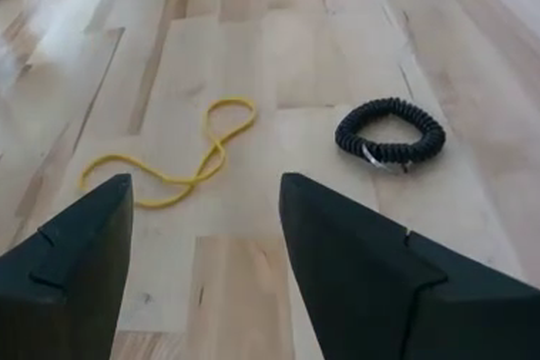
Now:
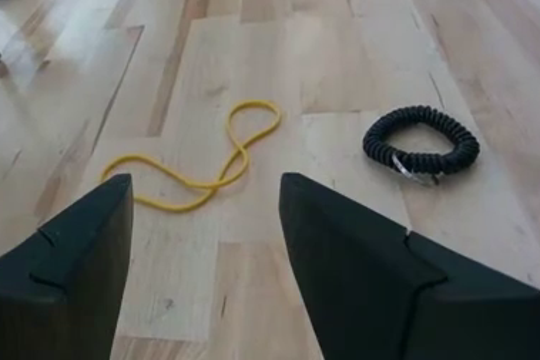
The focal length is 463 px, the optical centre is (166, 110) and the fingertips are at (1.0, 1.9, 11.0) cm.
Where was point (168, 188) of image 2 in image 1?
[148, 185]
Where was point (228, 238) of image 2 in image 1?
[205, 232]
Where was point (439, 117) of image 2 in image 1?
[408, 108]
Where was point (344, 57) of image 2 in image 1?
[318, 53]
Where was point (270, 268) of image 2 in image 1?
[245, 260]
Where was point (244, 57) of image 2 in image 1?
[221, 56]
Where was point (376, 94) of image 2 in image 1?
[349, 88]
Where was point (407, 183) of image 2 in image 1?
[377, 172]
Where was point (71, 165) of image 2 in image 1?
[53, 166]
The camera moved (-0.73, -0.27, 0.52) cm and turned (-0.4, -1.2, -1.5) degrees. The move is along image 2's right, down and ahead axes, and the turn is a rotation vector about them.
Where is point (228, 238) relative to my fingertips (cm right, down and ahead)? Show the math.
Same point in image 1: (205, 232)
Lens distortion: small
Corrected for the turn = (205, 232) rotated by (0.4, 1.2, 1.5) degrees = (212, 230)
Parallax in x = 212 - 228 = -16 px
Pixels from centre = 212 - 166 = 46 px
Depth = (focal length * move right - pixels from centre * move ahead) / parallax = (463 * (-0.73) - 46 * 0.52) / (-16) = (-337.99 - 23.92) / (-16) = -361.91 / (-16) = 22.6 cm
Right of the camera = (x - centre x) * depth / focal length = (228 - 166) * 22.6 / 463 = 3.0 cm
Down from the camera = (y - centre y) * depth / focal length = (238 - 110) * 22.6 / 463 = 6.2 cm
From the fingertips = (right, down, depth) - fingertips = (3.0, 6.2, 22.6) - (1.0, 1.9, 11.0) = (2.0, 4.3, 11.6) cm
If I closed now, would that point be between the fingertips? no
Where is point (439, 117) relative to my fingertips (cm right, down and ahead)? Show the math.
Same point in image 1: (408, 108)
Lens distortion: small
Corrected for the turn = (408, 108) rotated by (0.4, 1.2, 1.5) degrees = (420, 111)
Parallax in x = 420 - 439 = -19 px
Pixels from centre = 420 - 166 = 254 px
Depth = (focal length * move right - pixels from centre * move ahead) / parallax = (463 * (-0.73) - 254 * 0.52) / (-19) = (-337.99 - 132.08) / (-19) = -470.07 / (-19) = 24.7 cm
Right of the camera = (x - centre x) * depth / focal length = (439 - 166) * 24.7 / 463 = 14.6 cm
Down from the camera = (y - centre y) * depth / focal length = (117 - 110) * 24.7 / 463 = 0.4 cm
From the fingertips = (right, down, depth) - fingertips = (14.6, 0.4, 24.7) - (1.0, 1.9, 11.0) = (13.6, -1.5, 13.7) cm
If I closed now, would that point be between the fingertips? no
